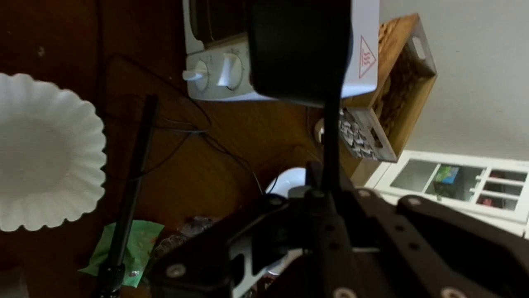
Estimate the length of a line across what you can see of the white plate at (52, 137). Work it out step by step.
True size ≈ 15.1 cm
Edge pixels: (53, 84), (53, 227)
Size in the image = 227 - 84 = 143 px
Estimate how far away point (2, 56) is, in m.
0.328
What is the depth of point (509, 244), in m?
0.096
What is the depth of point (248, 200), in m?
0.577
